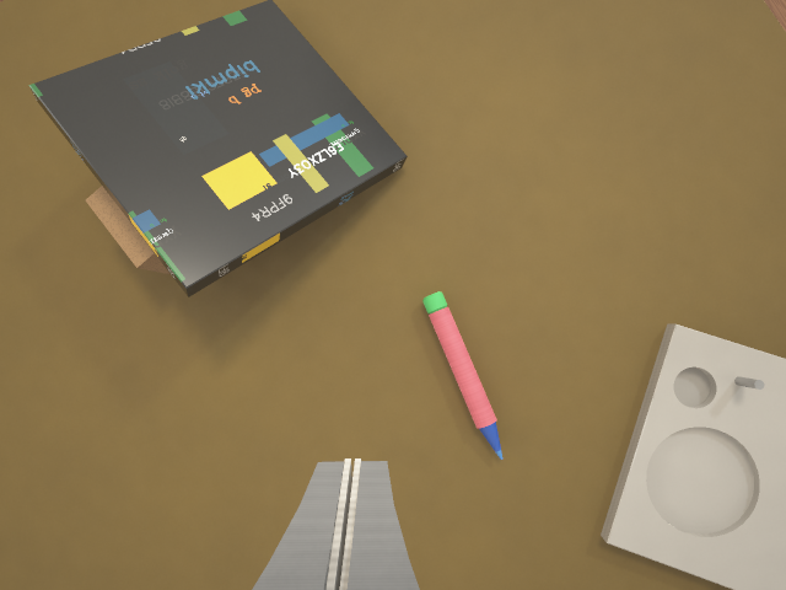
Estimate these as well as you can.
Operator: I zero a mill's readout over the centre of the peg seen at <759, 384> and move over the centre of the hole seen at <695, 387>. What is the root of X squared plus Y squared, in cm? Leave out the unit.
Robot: 2
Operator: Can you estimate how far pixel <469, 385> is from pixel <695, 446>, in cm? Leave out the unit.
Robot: 11
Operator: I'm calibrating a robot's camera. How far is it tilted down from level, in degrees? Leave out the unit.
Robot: 84
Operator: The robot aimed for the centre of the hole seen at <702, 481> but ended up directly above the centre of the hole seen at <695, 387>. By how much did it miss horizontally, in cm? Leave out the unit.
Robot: 4
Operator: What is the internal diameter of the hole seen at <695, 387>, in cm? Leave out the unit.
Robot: 2
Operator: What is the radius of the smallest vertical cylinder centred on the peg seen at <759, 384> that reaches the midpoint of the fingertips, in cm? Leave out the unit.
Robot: 16
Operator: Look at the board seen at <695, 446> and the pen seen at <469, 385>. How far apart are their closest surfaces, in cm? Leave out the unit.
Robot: 6
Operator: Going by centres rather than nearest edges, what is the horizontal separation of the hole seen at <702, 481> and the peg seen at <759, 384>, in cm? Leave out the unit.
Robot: 5
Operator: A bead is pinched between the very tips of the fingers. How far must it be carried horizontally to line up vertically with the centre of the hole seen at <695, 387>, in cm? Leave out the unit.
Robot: 14
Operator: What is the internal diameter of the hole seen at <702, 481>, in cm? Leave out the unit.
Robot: 5
